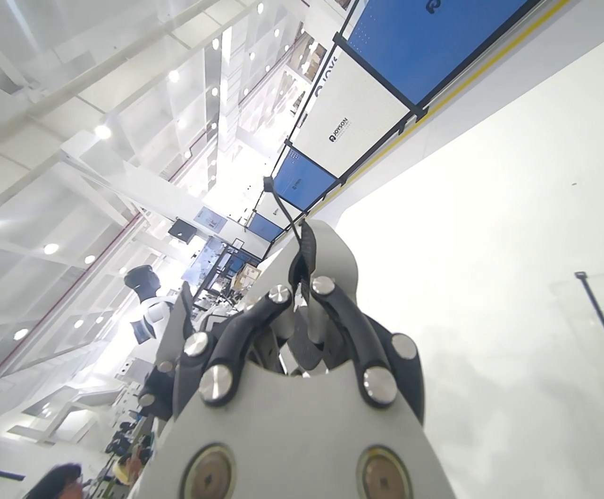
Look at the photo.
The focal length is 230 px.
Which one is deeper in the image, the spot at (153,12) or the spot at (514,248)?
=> The spot at (153,12), I'd say.
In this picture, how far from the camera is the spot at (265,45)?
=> That's 17.1 ft.
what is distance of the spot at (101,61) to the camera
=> That's 10.2 ft.
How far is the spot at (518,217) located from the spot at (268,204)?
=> About 13.7 ft apart.
